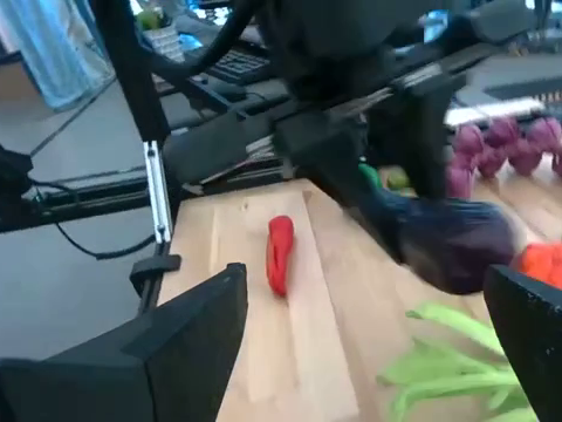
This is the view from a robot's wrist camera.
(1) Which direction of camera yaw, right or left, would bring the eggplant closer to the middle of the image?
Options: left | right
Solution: right
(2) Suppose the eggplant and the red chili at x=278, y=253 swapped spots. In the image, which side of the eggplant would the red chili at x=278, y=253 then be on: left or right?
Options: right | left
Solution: right
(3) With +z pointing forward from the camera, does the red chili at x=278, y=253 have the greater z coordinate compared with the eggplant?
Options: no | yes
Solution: yes
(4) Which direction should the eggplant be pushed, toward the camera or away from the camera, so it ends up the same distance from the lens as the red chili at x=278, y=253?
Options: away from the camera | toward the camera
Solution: away from the camera
